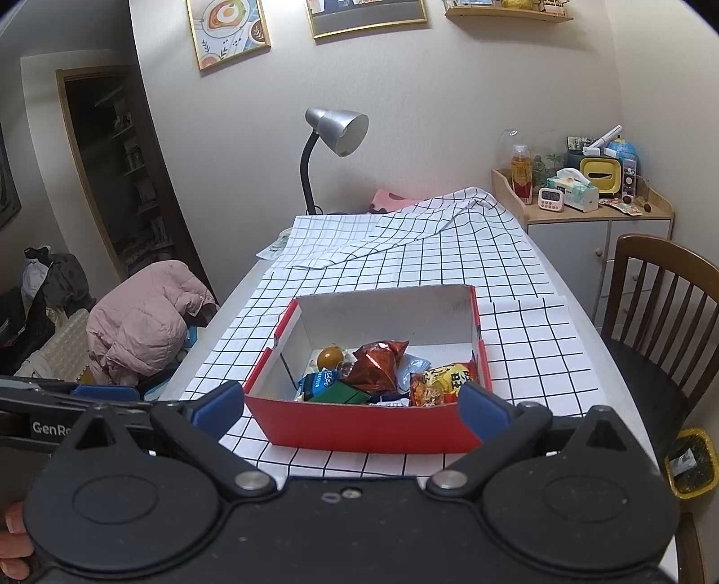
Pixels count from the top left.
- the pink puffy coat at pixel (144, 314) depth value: 100.7 cm
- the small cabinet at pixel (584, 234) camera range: 79.1 cm
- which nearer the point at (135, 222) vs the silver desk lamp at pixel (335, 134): the silver desk lamp at pixel (335, 134)
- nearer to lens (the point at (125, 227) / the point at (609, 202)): the point at (609, 202)
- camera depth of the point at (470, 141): 100.0 cm
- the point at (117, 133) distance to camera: 229.5 cm
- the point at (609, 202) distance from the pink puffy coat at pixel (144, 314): 161.1 cm
